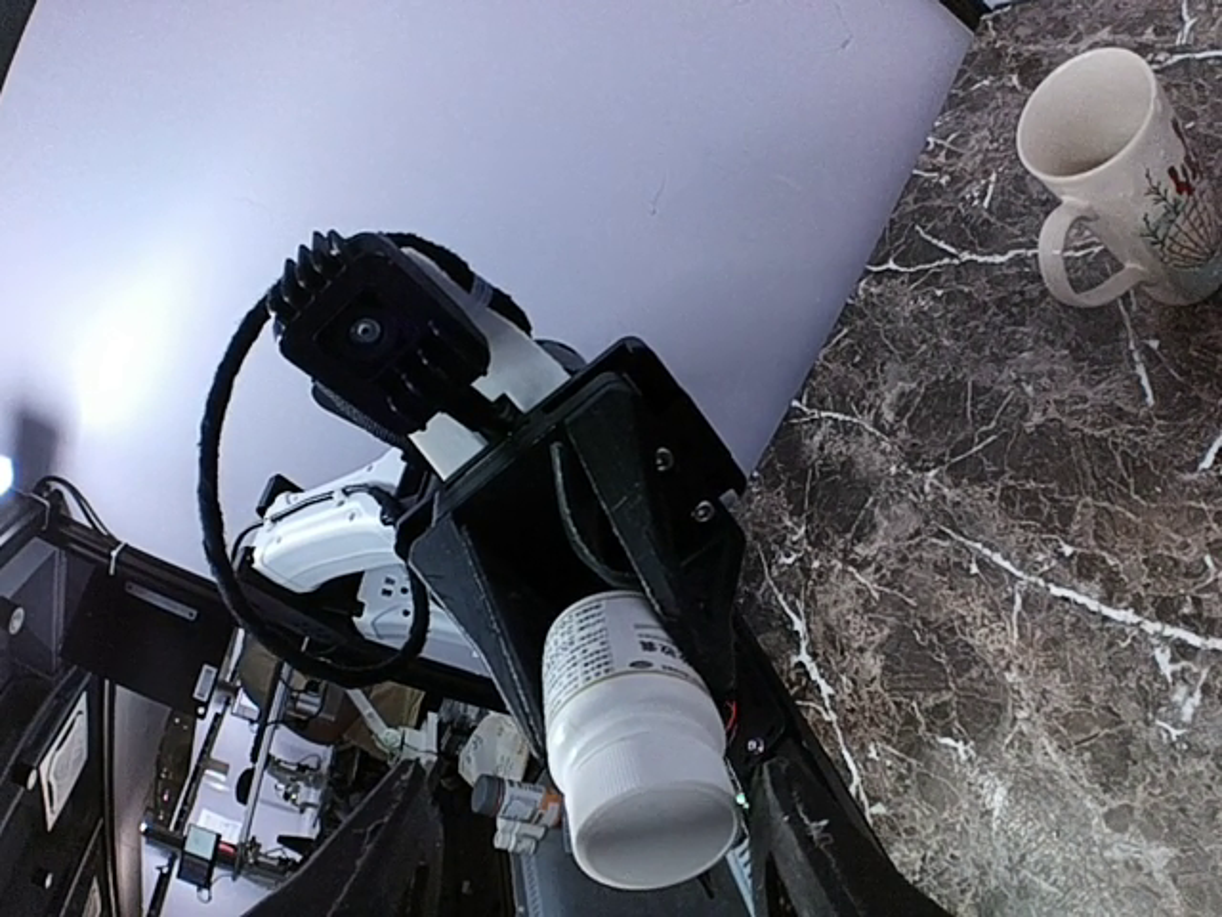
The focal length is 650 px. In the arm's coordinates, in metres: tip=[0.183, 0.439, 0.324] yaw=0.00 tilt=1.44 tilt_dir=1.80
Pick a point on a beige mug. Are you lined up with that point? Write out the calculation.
Beige mug: pixel (1100, 134)
Where the gripper would land, going straight down: (603, 793)
Error right in the picture ≈ 0.203 m
Error up in the picture ≈ 0.276 m
Picture right, in the arm's axes = (cos(yaw), sin(yaw)) = (cos(0.00), sin(0.00)) = (1.000, 0.000)
Picture up, in the arm's axes = (-sin(yaw), cos(yaw)) = (0.000, 1.000)
Move = error right × picture right + error up × picture up = 0.203 × (1.000, 0.000) + 0.276 × (0.000, 1.000) = (0.203, 0.276) m
Target = tip + move = (0.183, 0.439) + (0.203, 0.276) = (0.386, 0.715) m
Length of the move = √(0.203² + 0.276²) = 0.343 m
Lined up (within 0.02 m)? 0.343 ≥ 0.02, so no
